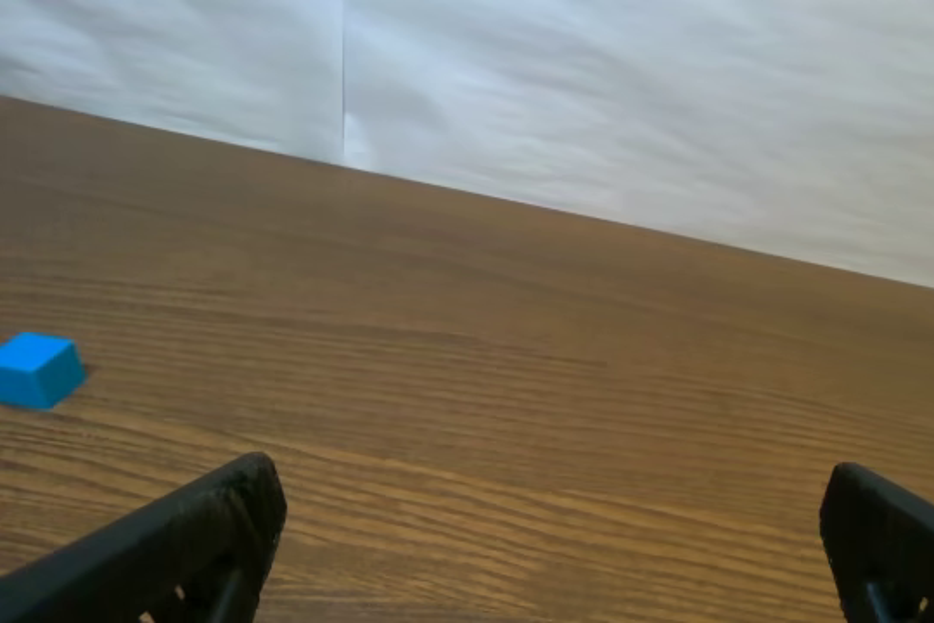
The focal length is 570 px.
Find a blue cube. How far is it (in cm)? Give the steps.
Position in the image: (35, 371)
Endpoints: (42, 334), (42, 409)
Apparent size = 409 - 334 = 75 px
Physical size ≈ 3.9 cm
Distance = focal length · physical size / apparent size = 570 · 3.9 / 75 = 29.6 cm
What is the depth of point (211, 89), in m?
0.579
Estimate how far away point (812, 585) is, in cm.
29.1
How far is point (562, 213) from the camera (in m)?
0.621
